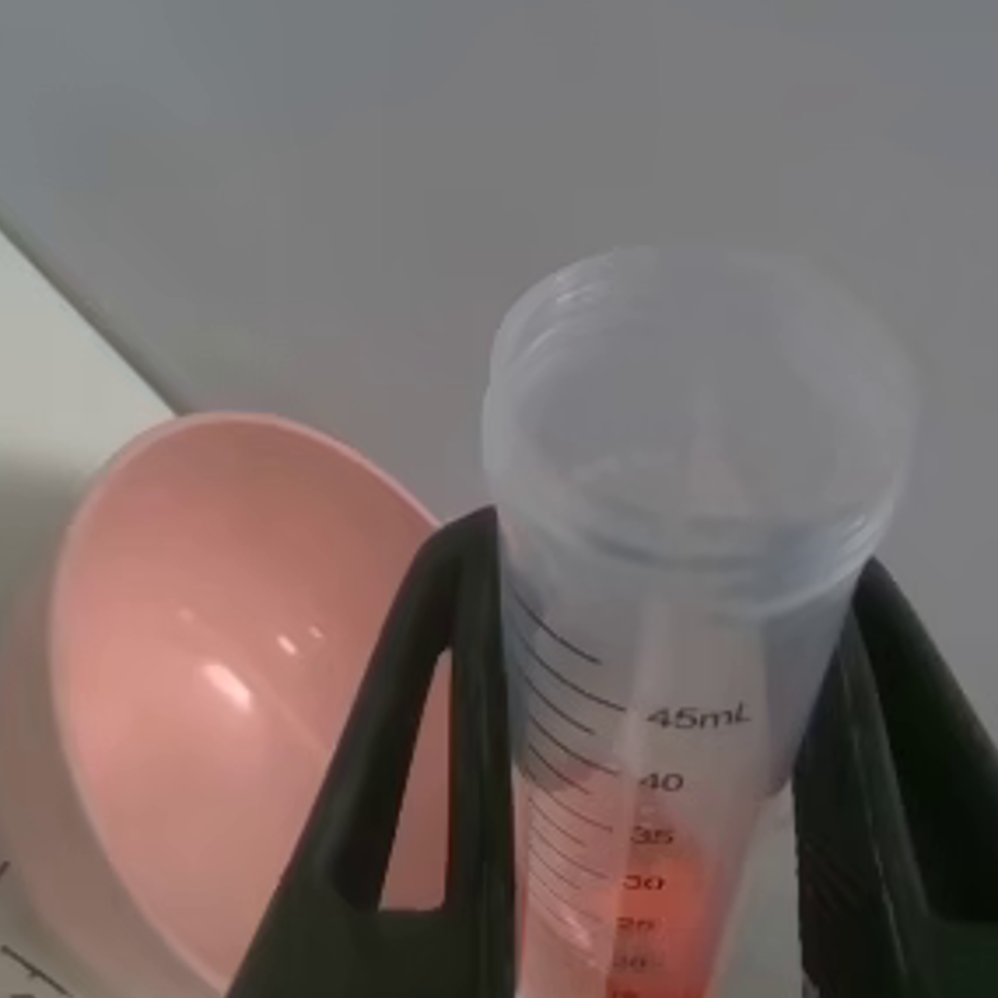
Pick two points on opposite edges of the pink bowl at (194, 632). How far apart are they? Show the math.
True span ≈ 12.8 cm
Edges: (62, 941), (288, 421)
Apparent span = √((288 − 62)² + (941 − 421)²) = 567 px
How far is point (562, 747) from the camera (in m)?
0.114
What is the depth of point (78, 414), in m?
0.321
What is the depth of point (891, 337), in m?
0.307
